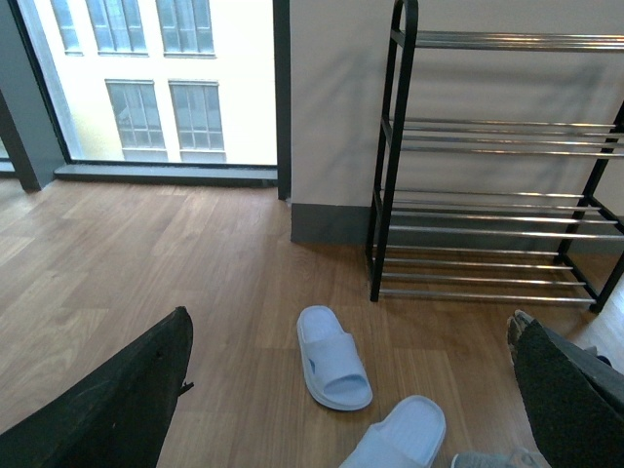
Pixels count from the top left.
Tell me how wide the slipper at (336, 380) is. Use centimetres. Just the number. 9.5
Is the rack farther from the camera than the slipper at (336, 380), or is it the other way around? rack
